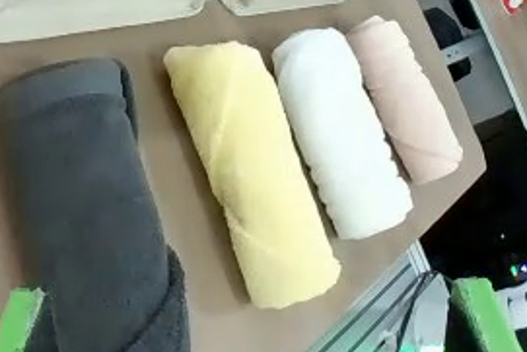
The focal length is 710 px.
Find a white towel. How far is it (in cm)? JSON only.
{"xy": [331, 115], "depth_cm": 66.5}
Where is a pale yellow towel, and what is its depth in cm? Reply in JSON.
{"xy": [224, 82], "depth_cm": 54.9}
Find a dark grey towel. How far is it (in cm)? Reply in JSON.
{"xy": [98, 253], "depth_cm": 38.5}
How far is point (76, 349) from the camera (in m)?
0.37
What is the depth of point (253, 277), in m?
0.54
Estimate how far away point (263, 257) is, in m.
0.53
